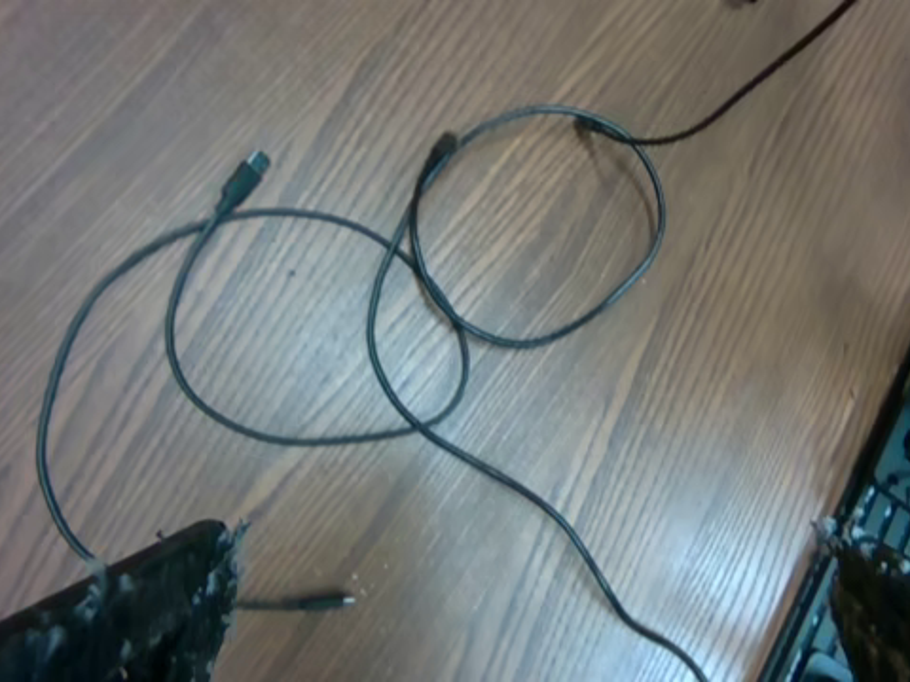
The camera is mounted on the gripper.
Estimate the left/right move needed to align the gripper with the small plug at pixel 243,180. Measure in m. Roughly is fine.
Left by 0.20 m.
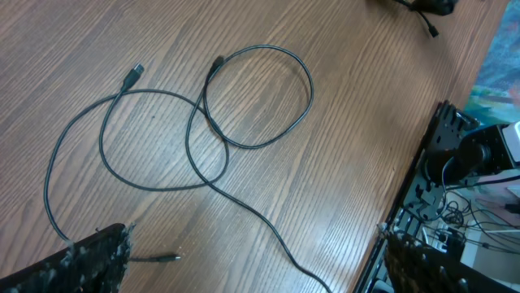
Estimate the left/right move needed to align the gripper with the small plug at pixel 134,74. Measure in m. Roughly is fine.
Left by 0.19 m.
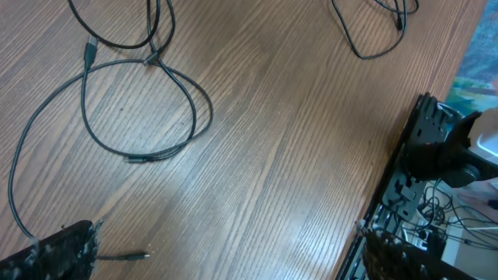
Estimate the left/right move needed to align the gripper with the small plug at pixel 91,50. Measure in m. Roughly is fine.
Left by 0.21 m.
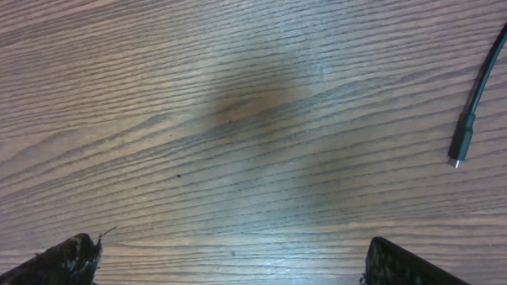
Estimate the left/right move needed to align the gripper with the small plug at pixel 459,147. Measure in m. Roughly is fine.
Right by 0.17 m.
